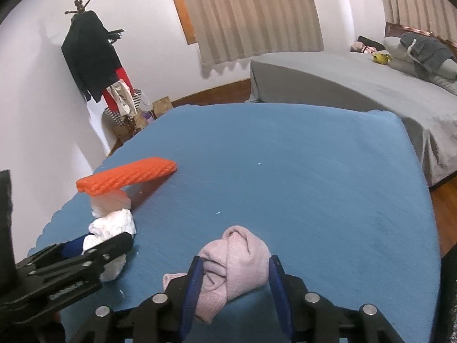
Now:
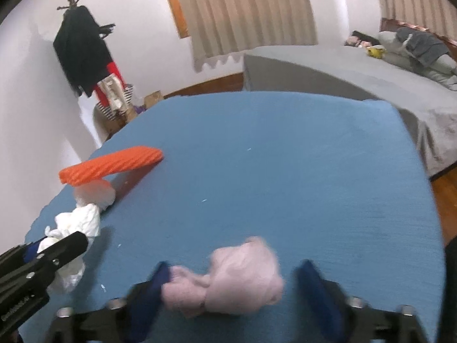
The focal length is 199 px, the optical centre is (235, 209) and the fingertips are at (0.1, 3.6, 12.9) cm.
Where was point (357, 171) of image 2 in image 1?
[361, 183]
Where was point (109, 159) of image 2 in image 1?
[126, 170]
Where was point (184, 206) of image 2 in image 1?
[200, 217]
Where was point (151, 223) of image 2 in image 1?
[169, 232]
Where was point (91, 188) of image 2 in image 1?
[108, 197]
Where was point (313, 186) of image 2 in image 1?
[319, 199]
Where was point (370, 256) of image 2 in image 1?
[370, 266]
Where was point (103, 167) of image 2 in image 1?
[120, 178]
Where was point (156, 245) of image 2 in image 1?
[176, 252]
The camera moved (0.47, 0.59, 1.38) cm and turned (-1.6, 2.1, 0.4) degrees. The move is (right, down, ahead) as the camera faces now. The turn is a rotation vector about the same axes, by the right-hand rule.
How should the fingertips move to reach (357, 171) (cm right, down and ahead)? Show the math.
In image 1: (361, 183)
Lens distortion: too large to triangulate
Depth ≈ 16.2 cm
Right of the camera ≈ 11.6 cm
Down from the camera ≈ -3.7 cm
From the fingertips = (right, down, depth) − fingertips = (11.6, -3.7, 16.2) − (0.1, 3.6, 12.9) = (11.5, -7.3, 3.3) cm
Between the fingers? no
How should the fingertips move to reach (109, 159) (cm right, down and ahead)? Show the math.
In image 1: (126, 170)
Lens distortion: too large to triangulate
Depth ≈ 17.7 cm
Right of the camera ≈ -13.5 cm
Down from the camera ≈ -5.4 cm
From the fingertips = (right, down, depth) − fingertips = (-13.5, -5.4, 17.7) − (0.1, 3.6, 12.9) = (-13.6, -9.0, 4.8) cm
Between the fingers? no
